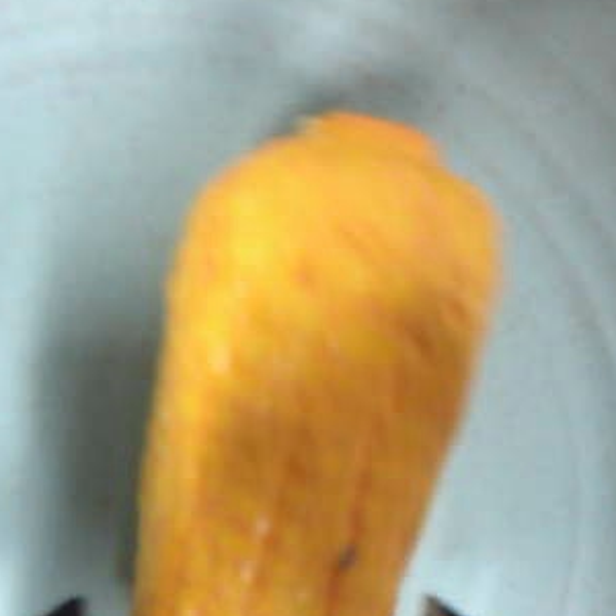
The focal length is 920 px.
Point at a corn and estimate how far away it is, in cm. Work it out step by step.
Location: (302, 530)
Endpoints: (139, 501), (403, 576)
Size in pixels = sqrt((403 - 139)**2 + (576 - 501)**2) = 274 px
Actual size ~ 3.5 cm
Depth = focal length * actual size / size in pixels = 920 * 3.5 / 274 = 11.8 cm
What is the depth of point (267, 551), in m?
0.110
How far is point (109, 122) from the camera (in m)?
0.132
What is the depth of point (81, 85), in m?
0.129
